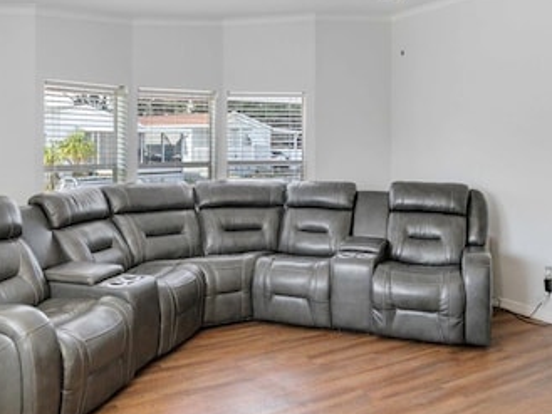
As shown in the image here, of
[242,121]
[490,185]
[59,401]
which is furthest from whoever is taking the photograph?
[242,121]

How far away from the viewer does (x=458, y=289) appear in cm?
371

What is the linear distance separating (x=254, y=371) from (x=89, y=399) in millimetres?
1005

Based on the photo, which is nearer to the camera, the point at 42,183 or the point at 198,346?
the point at 198,346

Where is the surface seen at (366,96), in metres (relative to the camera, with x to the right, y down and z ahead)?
(0.92, -1.13, 5.44)

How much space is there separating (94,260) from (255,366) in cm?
138

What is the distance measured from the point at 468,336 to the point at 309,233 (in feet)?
5.10

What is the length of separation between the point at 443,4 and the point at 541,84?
124 cm

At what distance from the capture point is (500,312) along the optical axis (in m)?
4.53

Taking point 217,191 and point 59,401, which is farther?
point 217,191

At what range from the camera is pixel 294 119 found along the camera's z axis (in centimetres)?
553

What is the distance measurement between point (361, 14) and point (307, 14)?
54cm

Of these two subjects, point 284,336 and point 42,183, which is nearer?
point 284,336

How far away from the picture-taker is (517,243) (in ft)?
14.7

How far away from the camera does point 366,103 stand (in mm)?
5443

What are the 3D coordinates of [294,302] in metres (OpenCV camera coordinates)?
(0.14, 0.71, 4.18)

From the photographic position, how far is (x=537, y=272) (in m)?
4.33

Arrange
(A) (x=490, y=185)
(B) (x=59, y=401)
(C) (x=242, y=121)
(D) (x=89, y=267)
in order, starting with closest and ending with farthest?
1. (B) (x=59, y=401)
2. (D) (x=89, y=267)
3. (A) (x=490, y=185)
4. (C) (x=242, y=121)

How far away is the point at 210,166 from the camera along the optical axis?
18.4 ft

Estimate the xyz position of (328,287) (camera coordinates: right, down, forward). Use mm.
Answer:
(385, 588, 4090)

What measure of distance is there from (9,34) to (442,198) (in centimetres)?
402

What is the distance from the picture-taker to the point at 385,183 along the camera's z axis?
5.57 meters

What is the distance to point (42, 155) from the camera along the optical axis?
4.89m
